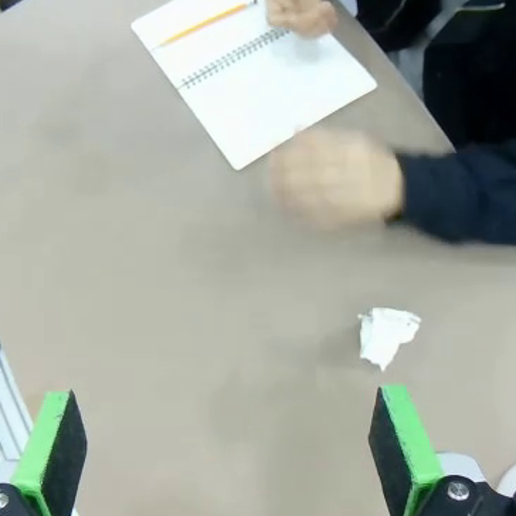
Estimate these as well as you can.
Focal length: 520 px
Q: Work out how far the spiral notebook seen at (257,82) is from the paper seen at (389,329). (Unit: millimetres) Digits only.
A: 338
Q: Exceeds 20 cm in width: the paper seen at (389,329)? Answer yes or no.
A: no
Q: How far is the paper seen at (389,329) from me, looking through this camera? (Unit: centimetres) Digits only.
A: 54.0
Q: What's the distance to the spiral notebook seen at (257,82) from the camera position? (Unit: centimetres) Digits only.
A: 61.1
